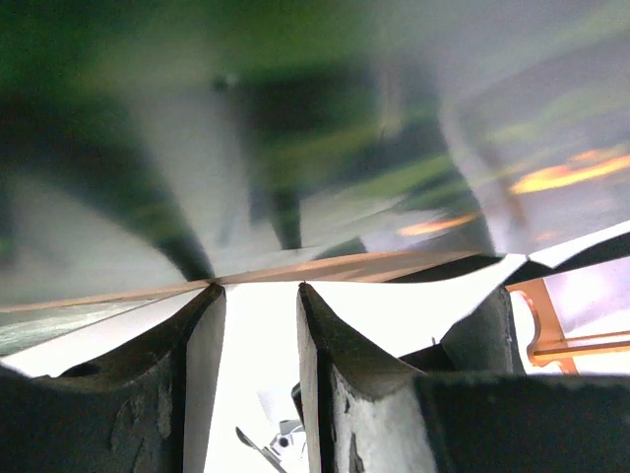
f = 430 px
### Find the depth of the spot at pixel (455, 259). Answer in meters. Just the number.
0.201

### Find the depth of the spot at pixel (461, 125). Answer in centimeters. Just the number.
6.5

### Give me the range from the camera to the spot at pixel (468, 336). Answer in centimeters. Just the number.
27.2

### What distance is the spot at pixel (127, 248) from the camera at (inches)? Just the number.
3.4

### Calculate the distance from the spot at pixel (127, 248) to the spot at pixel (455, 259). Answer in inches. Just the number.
6.1

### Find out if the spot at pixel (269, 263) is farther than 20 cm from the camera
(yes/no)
No.

